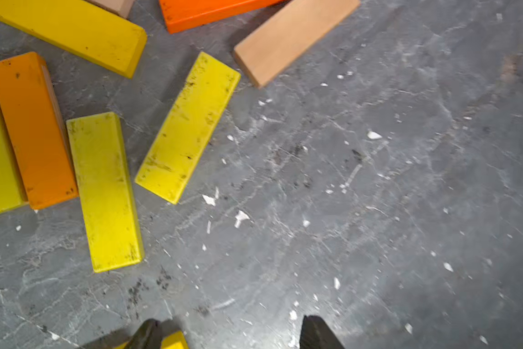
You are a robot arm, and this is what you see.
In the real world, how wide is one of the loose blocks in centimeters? 3
